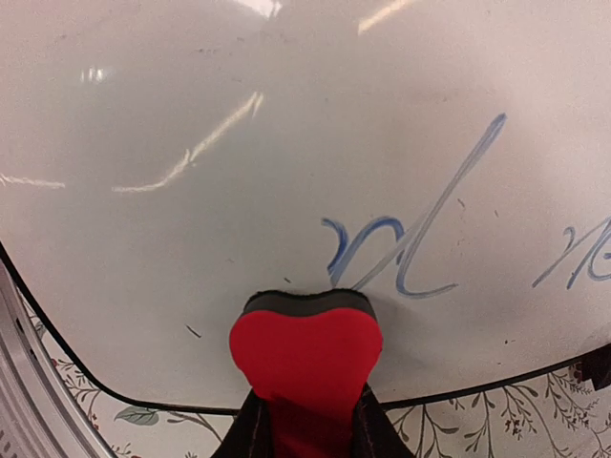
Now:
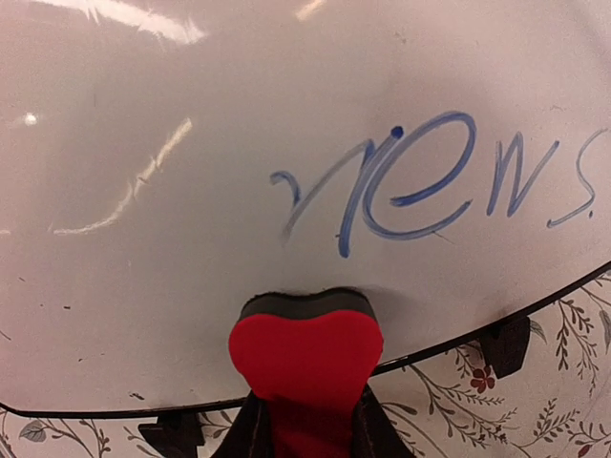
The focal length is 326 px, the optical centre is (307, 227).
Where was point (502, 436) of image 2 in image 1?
[586, 422]
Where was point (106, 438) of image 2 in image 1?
hidden
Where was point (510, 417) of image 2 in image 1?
[593, 406]
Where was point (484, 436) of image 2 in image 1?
[575, 420]
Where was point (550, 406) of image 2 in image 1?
out of view
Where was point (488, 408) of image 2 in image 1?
[581, 397]
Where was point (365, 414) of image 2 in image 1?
on the gripper
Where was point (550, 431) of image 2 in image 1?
out of view
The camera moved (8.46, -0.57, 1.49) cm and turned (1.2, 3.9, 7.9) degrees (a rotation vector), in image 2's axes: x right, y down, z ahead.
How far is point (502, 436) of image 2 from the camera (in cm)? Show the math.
Match in image 1: (586, 422)
Lens distortion: too large to triangulate
Depth ≈ 12.4 cm
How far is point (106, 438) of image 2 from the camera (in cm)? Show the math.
Match in image 1: hidden, so can't triangulate
Depth ≈ 13.0 cm
